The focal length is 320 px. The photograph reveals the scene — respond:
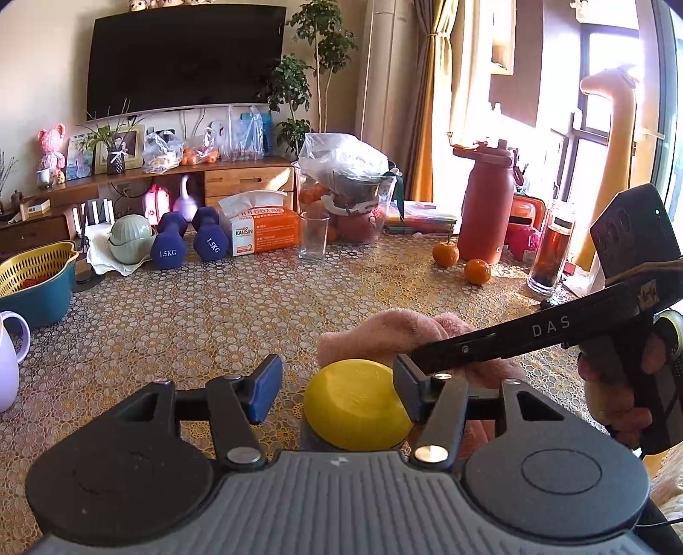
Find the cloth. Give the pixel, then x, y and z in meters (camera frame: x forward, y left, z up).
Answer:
[384,329], at (0.218, -0.033, -0.031)

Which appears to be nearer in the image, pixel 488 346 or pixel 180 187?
pixel 488 346

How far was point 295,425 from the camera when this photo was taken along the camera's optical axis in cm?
26.2

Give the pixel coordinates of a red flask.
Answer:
(489, 205)

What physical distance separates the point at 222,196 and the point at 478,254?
1.381 metres

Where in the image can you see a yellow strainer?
(34,282)

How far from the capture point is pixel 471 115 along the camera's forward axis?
151.1 cm

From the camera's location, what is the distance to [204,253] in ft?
1.688

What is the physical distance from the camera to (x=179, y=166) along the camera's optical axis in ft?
4.871

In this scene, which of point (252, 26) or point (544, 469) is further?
point (252, 26)

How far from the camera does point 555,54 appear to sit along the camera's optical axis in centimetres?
160.2

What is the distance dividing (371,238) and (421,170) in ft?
3.675

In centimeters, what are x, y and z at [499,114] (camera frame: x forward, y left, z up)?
(186.0, -117.5, 123.7)

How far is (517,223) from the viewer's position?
68.6 cm

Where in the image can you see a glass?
[314,235]

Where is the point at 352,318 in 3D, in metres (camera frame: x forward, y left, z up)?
(0.420, -0.020, -0.044)

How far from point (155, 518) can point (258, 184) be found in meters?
1.734

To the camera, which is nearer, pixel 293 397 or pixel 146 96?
pixel 293 397

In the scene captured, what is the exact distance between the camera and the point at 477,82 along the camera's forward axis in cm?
141.6

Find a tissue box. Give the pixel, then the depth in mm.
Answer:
[261, 231], 553 mm

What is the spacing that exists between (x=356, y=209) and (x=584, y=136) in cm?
286.4

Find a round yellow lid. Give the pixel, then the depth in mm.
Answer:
(354, 401), 144 mm

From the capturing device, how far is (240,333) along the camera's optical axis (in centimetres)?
36.9
